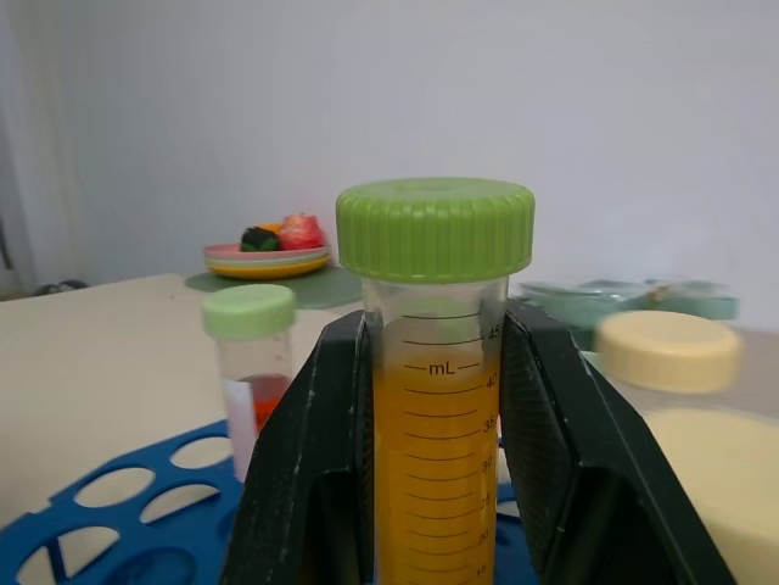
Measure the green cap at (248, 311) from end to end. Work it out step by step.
True size ≈ 3.3 cm
Endpoints: (204, 315), (294, 307)
Size in the image = √((294 - 204)² + (315 - 307)²) = 90 px
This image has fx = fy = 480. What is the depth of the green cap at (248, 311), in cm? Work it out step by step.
Depth = focal length · true size / size in the image = 480 · 3.3 / 90 = 17.6 cm
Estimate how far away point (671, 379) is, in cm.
12.3
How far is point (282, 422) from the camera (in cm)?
6.6
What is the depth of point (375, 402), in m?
0.091
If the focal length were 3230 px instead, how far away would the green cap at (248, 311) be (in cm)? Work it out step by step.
Depth = focal length · true size / size in the image = 3230 · 3.3 / 90 = 118.4 cm
